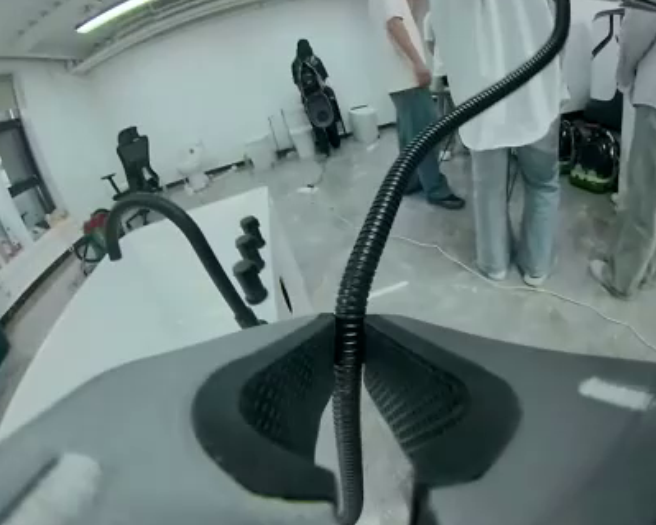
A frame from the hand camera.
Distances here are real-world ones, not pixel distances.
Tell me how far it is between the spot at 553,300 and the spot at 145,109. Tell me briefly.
Best guess: 4.88 m.
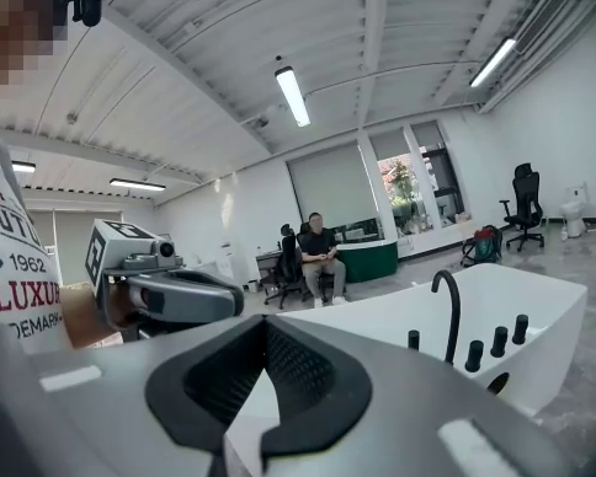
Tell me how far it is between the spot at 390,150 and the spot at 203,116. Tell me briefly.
Best guess: 3.42 m.
